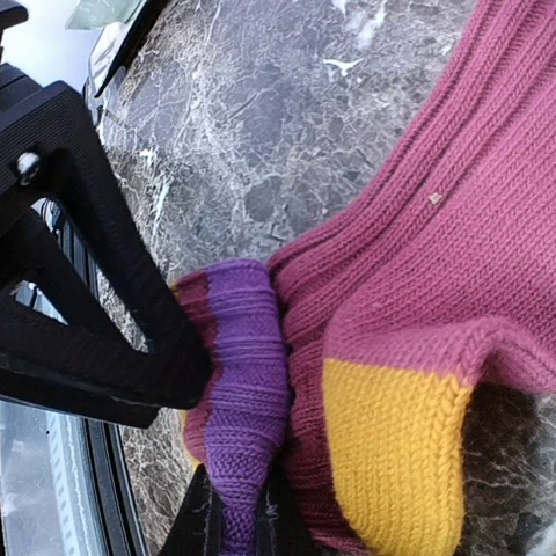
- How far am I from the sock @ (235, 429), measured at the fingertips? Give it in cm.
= 2.5
